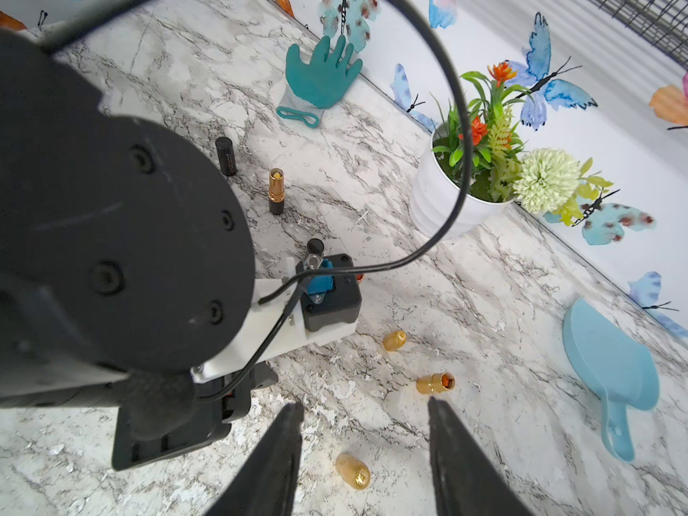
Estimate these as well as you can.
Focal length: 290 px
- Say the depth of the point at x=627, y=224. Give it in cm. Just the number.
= 43.5
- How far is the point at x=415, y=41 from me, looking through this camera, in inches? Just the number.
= 19.2
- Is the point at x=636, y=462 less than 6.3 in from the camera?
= no
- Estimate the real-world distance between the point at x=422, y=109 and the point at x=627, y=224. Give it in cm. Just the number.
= 38.6
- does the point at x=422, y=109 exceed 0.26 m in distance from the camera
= yes
